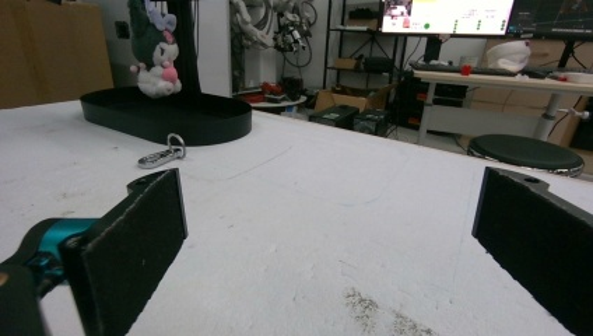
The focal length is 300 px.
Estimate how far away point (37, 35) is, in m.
1.472
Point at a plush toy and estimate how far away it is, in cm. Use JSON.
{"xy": [155, 49], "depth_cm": 44.5}
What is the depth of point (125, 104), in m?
0.540
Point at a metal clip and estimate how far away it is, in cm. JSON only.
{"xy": [157, 158], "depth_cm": 32.1}
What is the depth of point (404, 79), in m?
2.576
